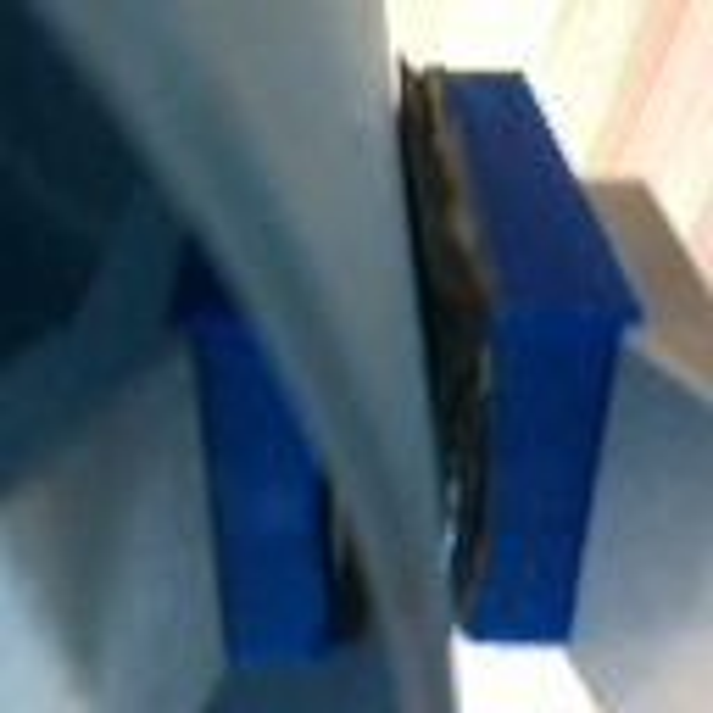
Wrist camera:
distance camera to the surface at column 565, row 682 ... 567 mm
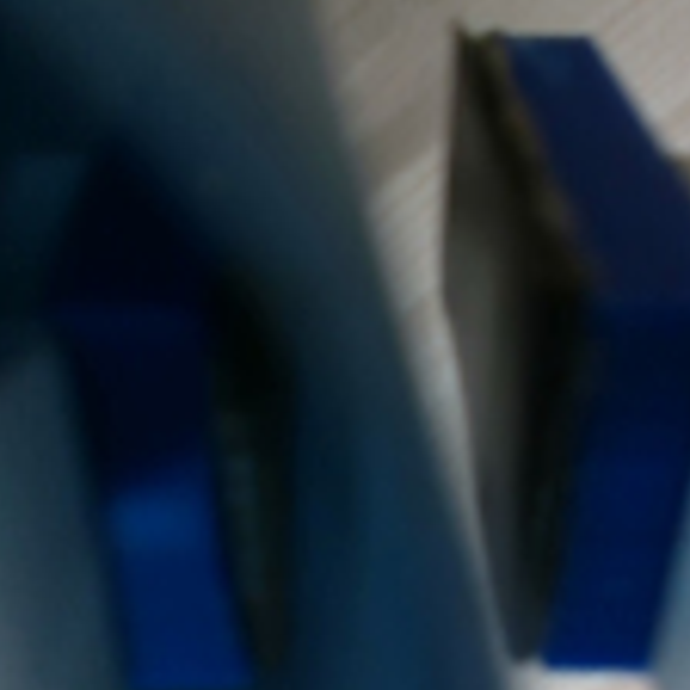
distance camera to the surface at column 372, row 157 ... 127 mm
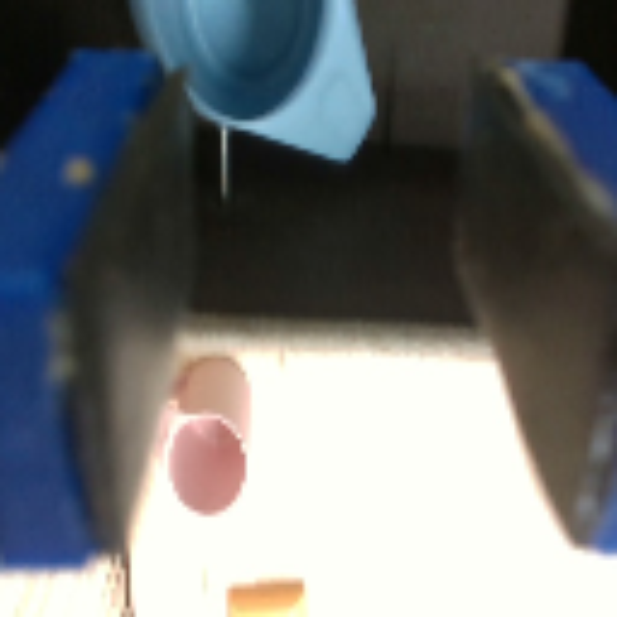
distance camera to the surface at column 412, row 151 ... 609 mm
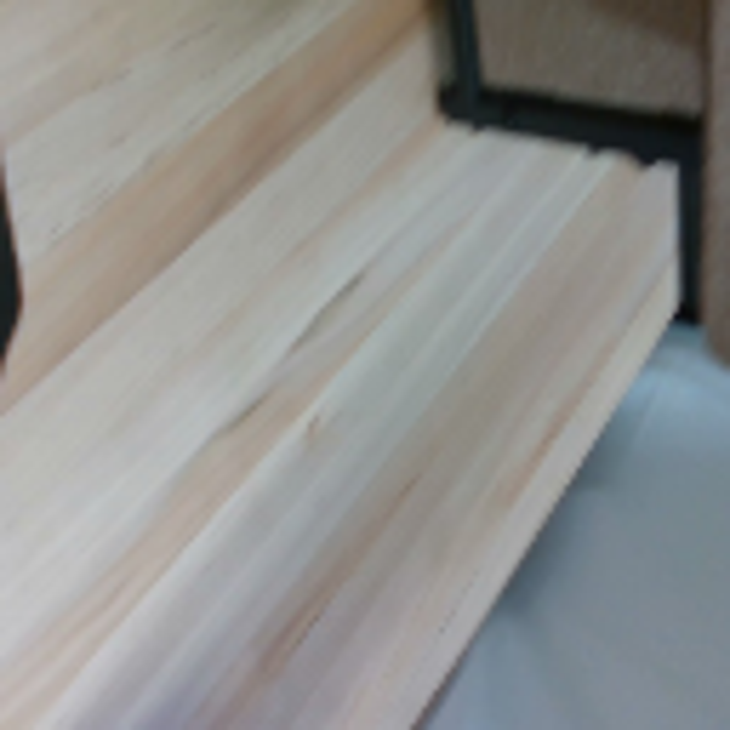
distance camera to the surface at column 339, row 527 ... 460 mm
